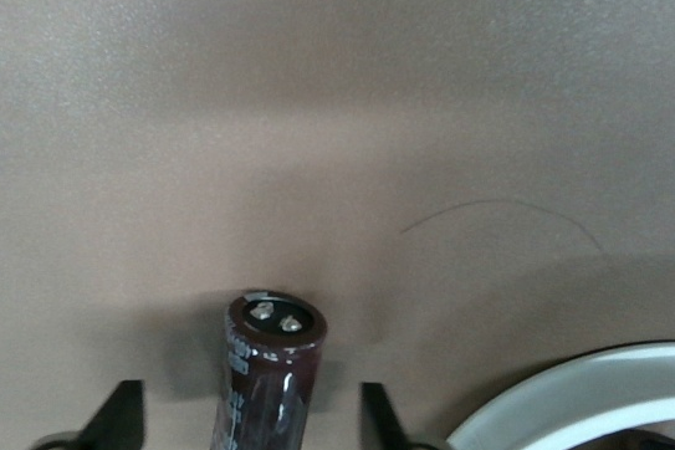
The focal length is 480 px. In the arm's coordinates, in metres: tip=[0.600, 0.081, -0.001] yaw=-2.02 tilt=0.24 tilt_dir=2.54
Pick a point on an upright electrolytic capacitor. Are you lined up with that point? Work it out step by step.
Upright electrolytic capacitor: at (267, 398)
Going straight down, the gripper lands at: (250, 417)
Error right in the picture ~ 0.008 m
Error up in the picture ~ 0.026 m
Picture right, in the arm's axes = (cos(yaw), sin(yaw)) = (cos(-2.02), sin(-2.02)) = (-0.434, -0.901)
Picture up, in the arm's axes = (-sin(yaw), cos(yaw)) = (0.901, -0.434)
Move = error right * picture right + error up * picture up = 0.008 * (-0.434, -0.901) + 0.026 * (0.901, -0.434) = (0.020, -0.018) m
Goal = tip + move = (0.600, 0.081) + (0.020, -0.018) = (0.620, 0.063) m
Distance to move = sqrt(0.020**2 + (-0.018)**2) = 0.027 m
Lined up (within 0.02 m)? 0.027 >= 0.02, so no
